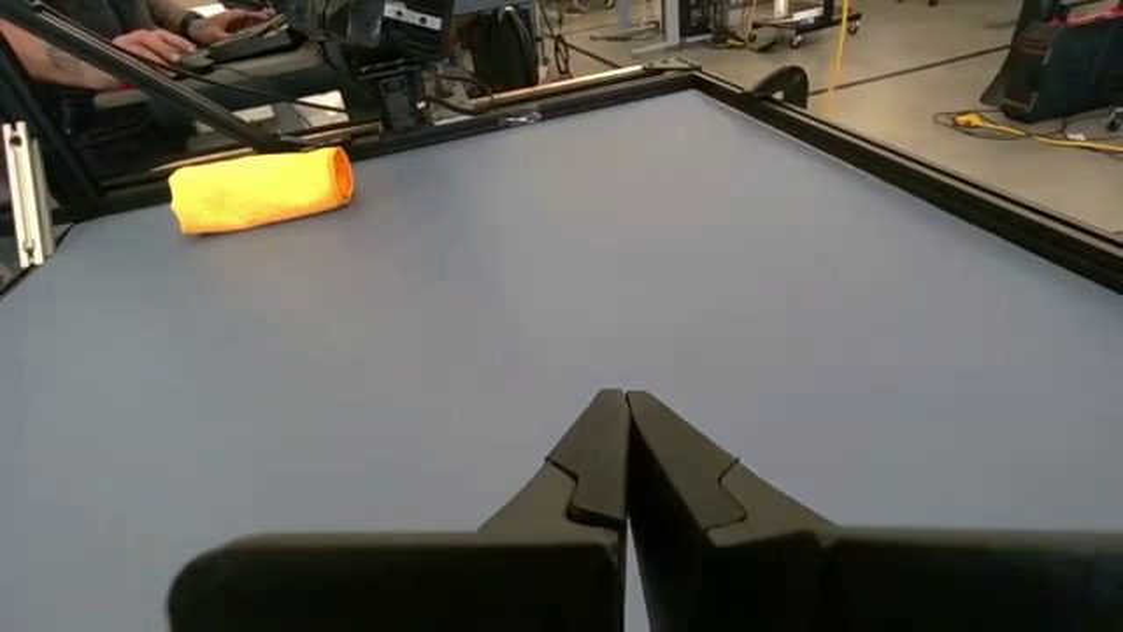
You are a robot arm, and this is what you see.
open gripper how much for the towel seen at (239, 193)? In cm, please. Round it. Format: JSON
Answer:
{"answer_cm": 7}
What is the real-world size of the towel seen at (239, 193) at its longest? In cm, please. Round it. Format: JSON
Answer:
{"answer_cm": 17}
